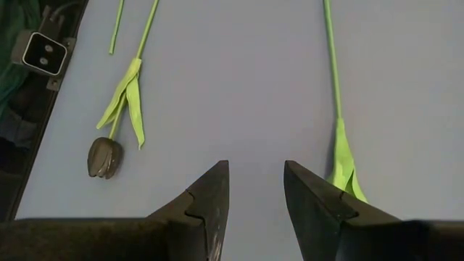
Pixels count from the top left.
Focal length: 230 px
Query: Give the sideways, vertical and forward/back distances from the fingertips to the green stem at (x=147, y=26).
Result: left: 12.6 cm; up: 7.8 cm; forward: 23.5 cm
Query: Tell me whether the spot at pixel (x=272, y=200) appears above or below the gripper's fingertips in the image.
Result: below
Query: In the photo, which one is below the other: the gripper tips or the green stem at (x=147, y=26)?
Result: the gripper tips
